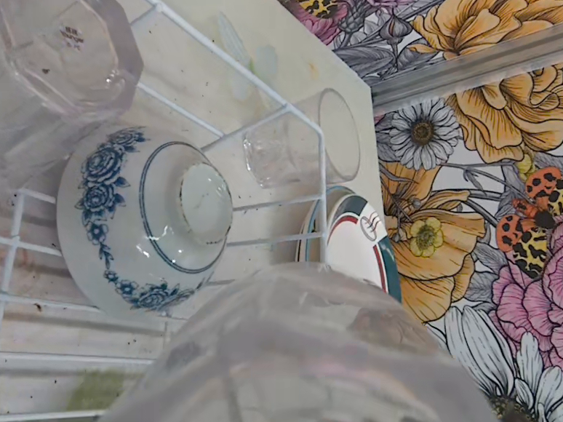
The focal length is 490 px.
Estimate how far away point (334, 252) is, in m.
0.534
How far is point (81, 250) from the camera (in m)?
0.258
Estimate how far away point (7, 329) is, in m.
0.259
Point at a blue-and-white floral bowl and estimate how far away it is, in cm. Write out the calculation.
Location: (145, 209)
Endpoints: (57, 200), (223, 248)
Span in pixels = √((223 − 57)² + (248 − 200)²) = 173 px
Physical span ≈ 9.4 cm
Distance from the camera = focal length × physical span / span in pixels = 490 × 9.4 / 173 = 26.6 cm
